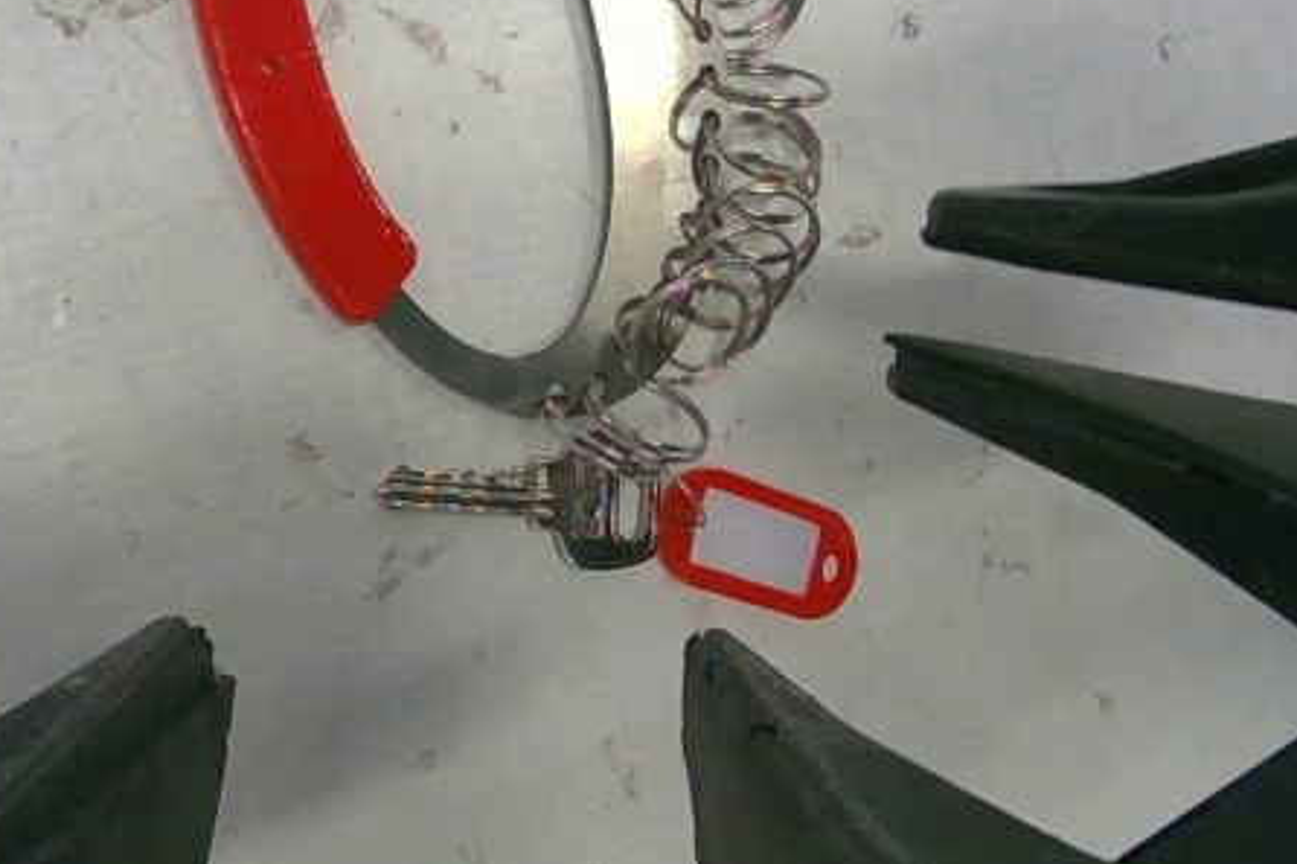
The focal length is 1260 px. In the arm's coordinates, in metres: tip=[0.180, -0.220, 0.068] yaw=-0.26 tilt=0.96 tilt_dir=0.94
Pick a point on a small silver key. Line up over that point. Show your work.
Small silver key: pixel (568, 496)
Spot straight below the gripper: (291, 604)
Error right in the picture ≈ 0.049 m
Error up in the picture ≈ 0.017 m
Picture right, in the arm's axes = (cos(yaw), sin(yaw)) = (cos(-0.26), sin(-0.26)) = (0.966, -0.257)
Picture up, in the arm's axes = (-sin(yaw), cos(yaw)) = (0.257, 0.966)
Move = error right × picture right + error up × picture up = 0.049 × (0.966, -0.257) + 0.017 × (0.257, 0.966) = (0.052, 0.004) m
Goal = tip + move = (0.180, -0.220) + (0.052, 0.004) = (0.232, -0.216) m
Distance to move = √(0.052² + 0.004²) = 0.052 m
Lined up to begin with (within 0.02 m)? 0.052 ≥ 0.02, so no
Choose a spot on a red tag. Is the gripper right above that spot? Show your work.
Red tag: pixel (754, 545)
Spot straight below the gripper: (291, 604)
Error right in the picture ≈ 0.090 m
Error up in the picture ≈ 0.008 m
Picture right, in the arm's axes = (cos(yaw), sin(yaw)) = (cos(-0.26), sin(-0.26)) = (0.966, -0.257)
Picture up, in the arm's axes = (-sin(yaw), cos(yaw)) = (0.257, 0.966)
Move = error right × picture right + error up × picture up = 0.090 × (0.966, -0.257) + 0.008 × (0.257, 0.966) = (0.089, -0.015) m
Goal = tip + move = (0.180, -0.220) + (0.089, -0.015) = (0.269, -0.235) m
Distance to move = √(0.089² + (-0.015)²) = 0.090 m
Lined up (within 0.02 m)? 0.090 ≥ 0.02, so no
